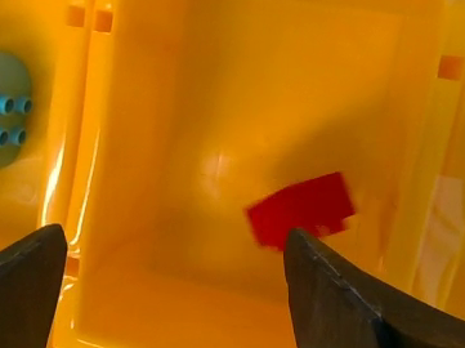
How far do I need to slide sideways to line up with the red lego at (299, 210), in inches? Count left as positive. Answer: -1.9
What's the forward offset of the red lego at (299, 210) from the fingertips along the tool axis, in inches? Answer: 1.6
